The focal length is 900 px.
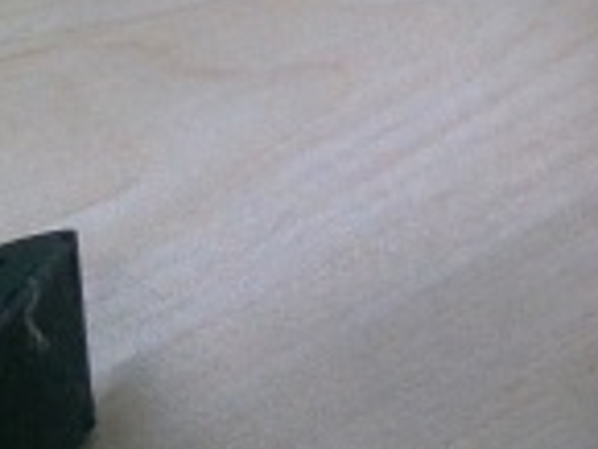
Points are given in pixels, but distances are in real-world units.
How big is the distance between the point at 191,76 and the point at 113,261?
30mm

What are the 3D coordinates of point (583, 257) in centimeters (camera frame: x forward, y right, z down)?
(11.0, 3.6, 0.4)

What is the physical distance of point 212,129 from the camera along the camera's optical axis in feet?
0.403

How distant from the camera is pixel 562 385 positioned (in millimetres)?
102

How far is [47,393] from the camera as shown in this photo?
0.082 metres

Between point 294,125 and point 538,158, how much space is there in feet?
0.108

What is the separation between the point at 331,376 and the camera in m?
0.104

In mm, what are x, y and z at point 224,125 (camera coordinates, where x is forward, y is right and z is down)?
(123, -10, -13)

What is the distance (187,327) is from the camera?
0.108 m

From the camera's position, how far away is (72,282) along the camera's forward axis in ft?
0.296

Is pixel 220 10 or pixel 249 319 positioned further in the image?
pixel 220 10

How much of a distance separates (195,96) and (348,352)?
0.044m

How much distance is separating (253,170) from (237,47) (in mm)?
21

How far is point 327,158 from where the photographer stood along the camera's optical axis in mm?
120

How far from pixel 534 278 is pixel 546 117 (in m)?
0.025

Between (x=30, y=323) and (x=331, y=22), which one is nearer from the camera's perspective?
(x=30, y=323)

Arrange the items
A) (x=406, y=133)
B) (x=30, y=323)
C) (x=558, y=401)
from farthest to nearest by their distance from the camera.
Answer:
(x=406, y=133)
(x=558, y=401)
(x=30, y=323)

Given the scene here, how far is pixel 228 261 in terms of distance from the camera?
0.112 m

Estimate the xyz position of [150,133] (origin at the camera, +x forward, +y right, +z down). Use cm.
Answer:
(12.3, -2.0, -1.2)

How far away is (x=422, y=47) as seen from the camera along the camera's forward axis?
128mm

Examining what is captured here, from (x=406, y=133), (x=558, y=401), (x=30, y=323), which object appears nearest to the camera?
(x=30, y=323)

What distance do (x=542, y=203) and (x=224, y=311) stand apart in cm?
4.3

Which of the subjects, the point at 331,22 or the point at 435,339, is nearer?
the point at 435,339
